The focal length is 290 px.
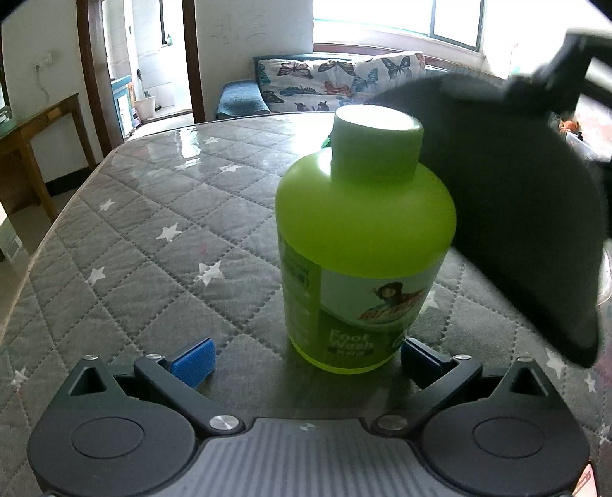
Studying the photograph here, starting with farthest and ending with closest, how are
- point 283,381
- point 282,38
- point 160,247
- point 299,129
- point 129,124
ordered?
point 129,124
point 282,38
point 299,129
point 160,247
point 283,381

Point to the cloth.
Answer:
[513, 215]

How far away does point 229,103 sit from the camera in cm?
142.4

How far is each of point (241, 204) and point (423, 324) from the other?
0.236 meters

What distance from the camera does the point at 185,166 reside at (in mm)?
426

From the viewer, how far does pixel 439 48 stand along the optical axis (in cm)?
277.6

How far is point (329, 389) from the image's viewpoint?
183mm

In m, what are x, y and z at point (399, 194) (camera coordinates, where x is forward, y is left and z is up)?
(0.094, -0.031, 0.019)

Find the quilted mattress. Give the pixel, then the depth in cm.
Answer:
(152, 230), 31.3 cm

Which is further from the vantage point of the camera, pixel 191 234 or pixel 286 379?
pixel 191 234

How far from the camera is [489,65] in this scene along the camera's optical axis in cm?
283.9

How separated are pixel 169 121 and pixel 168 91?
90.5 cm

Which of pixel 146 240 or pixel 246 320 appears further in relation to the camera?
pixel 146 240

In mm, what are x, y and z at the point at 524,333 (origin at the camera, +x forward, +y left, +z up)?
(208, -201, -73)

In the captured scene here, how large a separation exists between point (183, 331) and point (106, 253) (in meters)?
0.164

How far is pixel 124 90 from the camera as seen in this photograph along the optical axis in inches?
107.18

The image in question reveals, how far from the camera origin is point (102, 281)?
256mm

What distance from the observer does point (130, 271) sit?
0.267 metres

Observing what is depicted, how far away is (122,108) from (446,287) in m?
3.788
